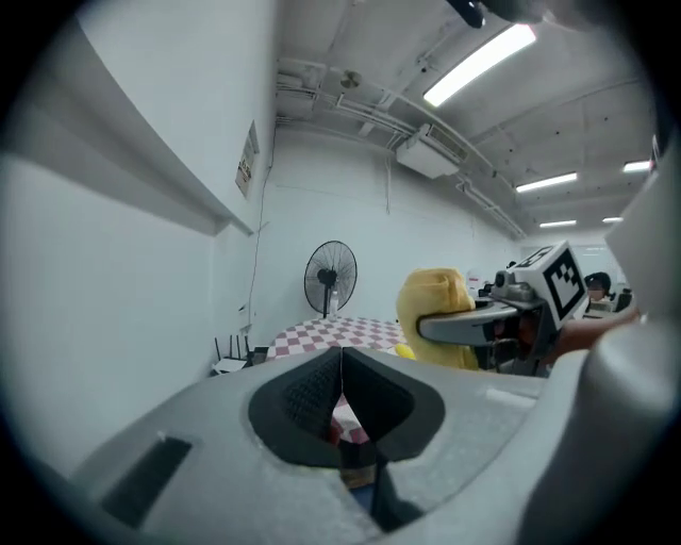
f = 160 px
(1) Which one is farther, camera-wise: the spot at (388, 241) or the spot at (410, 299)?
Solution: The spot at (388, 241)
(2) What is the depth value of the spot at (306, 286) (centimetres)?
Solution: Around 172 cm
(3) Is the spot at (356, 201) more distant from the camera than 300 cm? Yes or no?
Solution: No
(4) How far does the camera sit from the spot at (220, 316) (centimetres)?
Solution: Around 115 cm
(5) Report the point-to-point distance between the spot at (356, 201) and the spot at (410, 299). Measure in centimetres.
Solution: Around 233 cm
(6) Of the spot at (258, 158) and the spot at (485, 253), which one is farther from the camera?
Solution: The spot at (485, 253)
